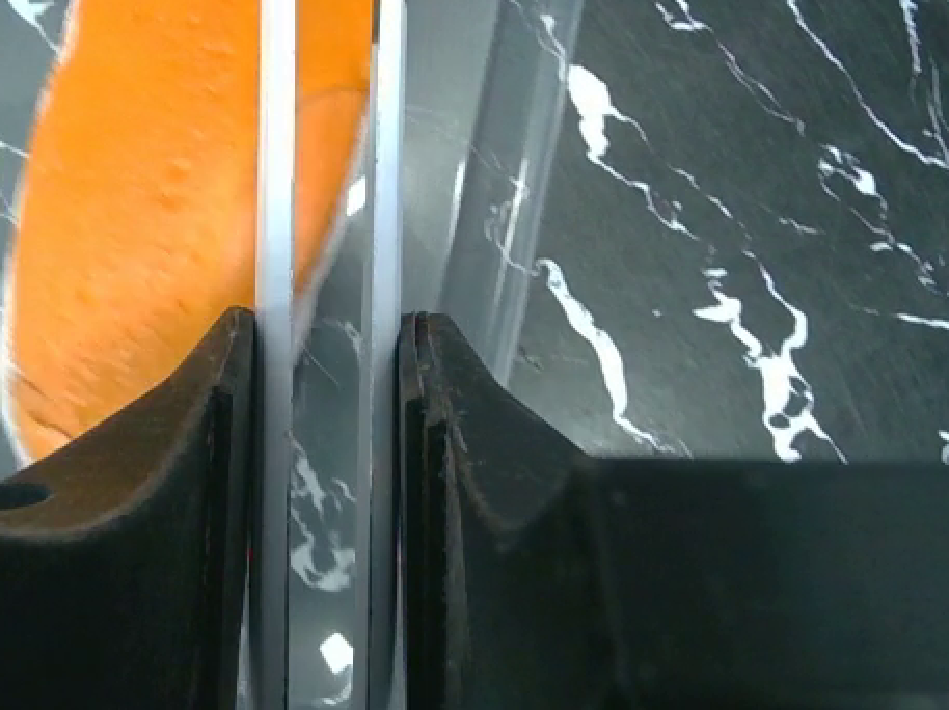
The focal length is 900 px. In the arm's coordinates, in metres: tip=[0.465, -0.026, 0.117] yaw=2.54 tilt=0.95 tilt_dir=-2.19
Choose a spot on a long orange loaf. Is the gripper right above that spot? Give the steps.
Long orange loaf: pixel (138, 210)
Spot straight below the gripper: (342, 313)
Error right in the picture ≈ -0.044 m
Error up in the picture ≈ 0.024 m
Picture right, in the arm's axes = (cos(yaw), sin(yaw)) = (cos(2.54), sin(2.54)) = (-0.824, 0.566)
Picture up, in the arm's axes = (-sin(yaw), cos(yaw)) = (-0.566, -0.824)
Move = error right * picture right + error up * picture up = -0.044 * (-0.824, 0.566) + 0.024 * (-0.566, -0.824) = (0.023, -0.045) m
Target = tip + move = (0.465, -0.026) + (0.023, -0.045) = (0.488, -0.071) m
Distance to move = sqrt(0.023^2 + (-0.045)^2) = 0.051 m
Lined up (within 0.02 m)? 0.051 >= 0.02, so no
